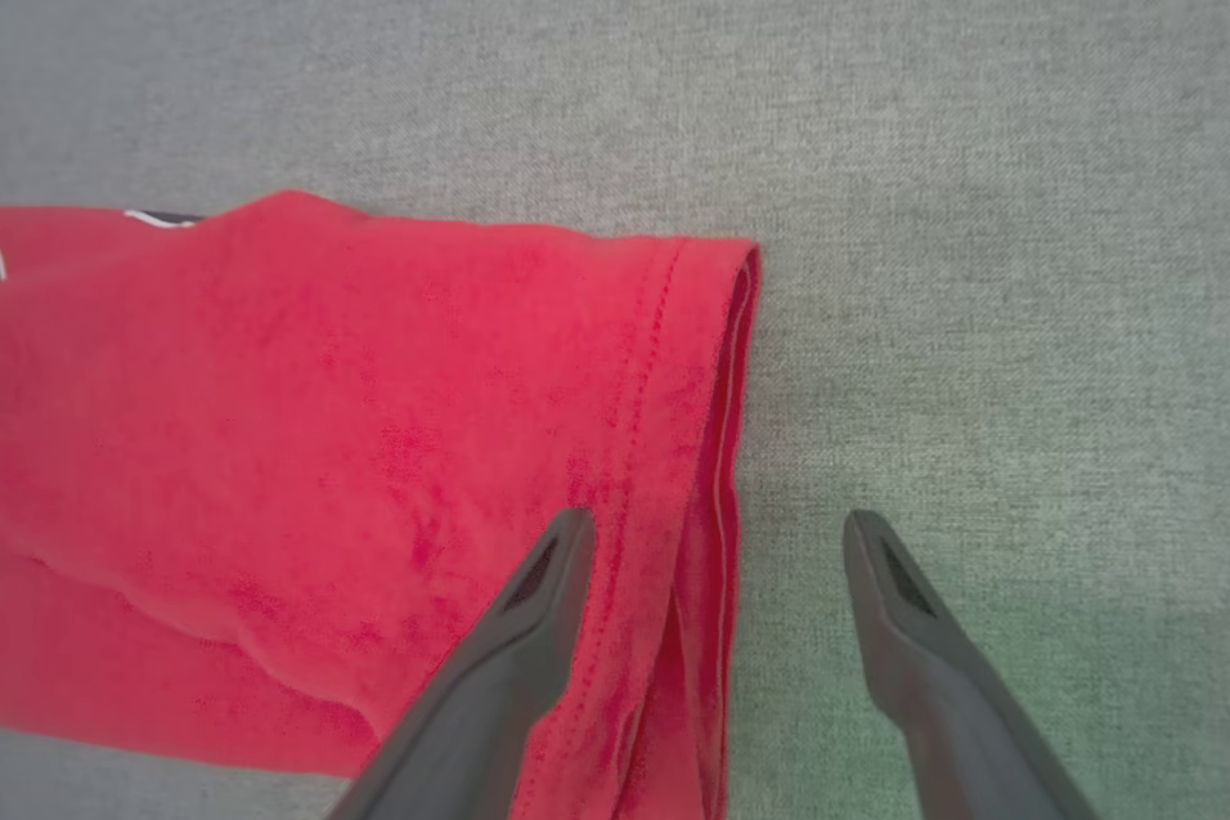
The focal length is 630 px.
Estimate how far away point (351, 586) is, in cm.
13.8
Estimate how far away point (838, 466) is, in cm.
13.0
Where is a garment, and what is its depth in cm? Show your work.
Position in the image: (261, 412)
Opposite edges: (289, 769), (325, 202)
Span in pixels = √((325 - 289)² + (769 - 202)²) = 568 px
True span ≈ 13.5 cm
Distance = focal length × true span / span in pixels = 630 × 13.5 / 568 = 15.0 cm
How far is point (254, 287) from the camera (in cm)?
14.4
